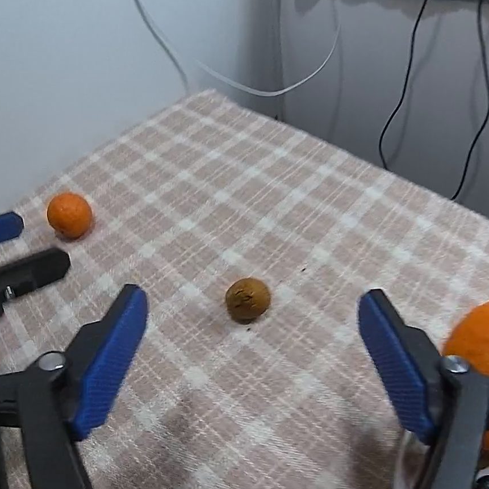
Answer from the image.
The camera sees the brown fruit at <248, 300> at a depth of 19.8 cm.
From the image, the width of the brown fruit at <248, 300> is estimated at 3.0 cm.
